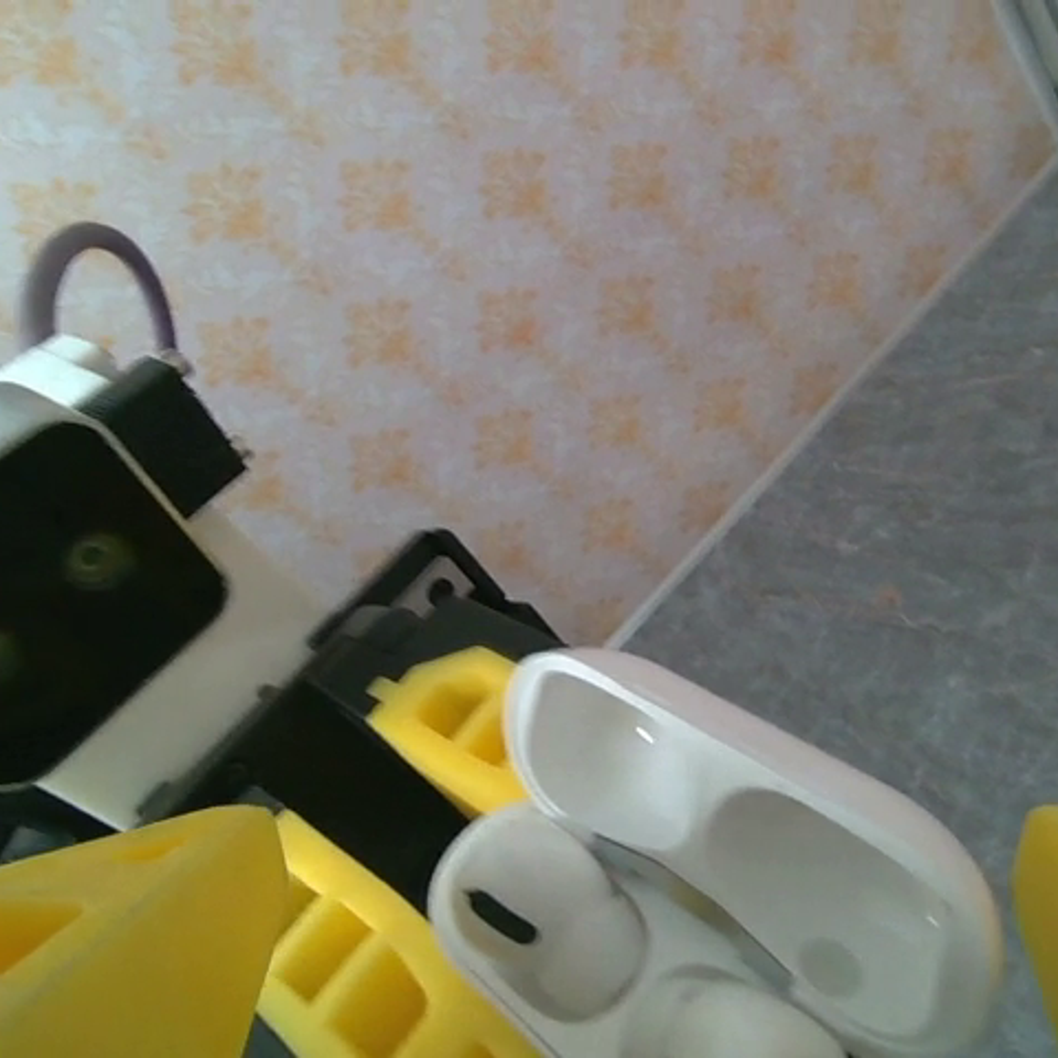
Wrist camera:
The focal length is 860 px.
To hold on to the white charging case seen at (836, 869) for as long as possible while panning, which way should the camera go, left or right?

right

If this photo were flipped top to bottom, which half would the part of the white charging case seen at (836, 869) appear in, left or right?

right

